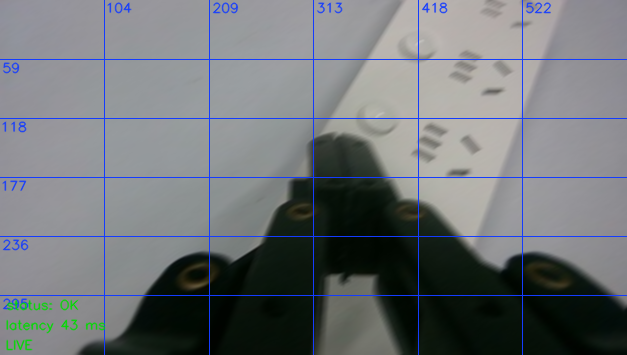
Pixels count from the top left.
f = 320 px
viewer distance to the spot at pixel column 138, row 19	19.7 cm
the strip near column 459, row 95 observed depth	13.6 cm
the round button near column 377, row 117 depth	13.1 cm
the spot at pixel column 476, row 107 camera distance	13.3 cm
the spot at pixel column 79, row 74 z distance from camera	18.2 cm
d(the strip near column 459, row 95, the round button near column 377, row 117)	3.7 cm
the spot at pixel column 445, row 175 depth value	12.3 cm
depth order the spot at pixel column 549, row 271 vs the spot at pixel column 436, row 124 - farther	The spot at pixel column 436, row 124
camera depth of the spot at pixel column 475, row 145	12.7 cm
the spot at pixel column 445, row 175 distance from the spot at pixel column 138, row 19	20.0 cm
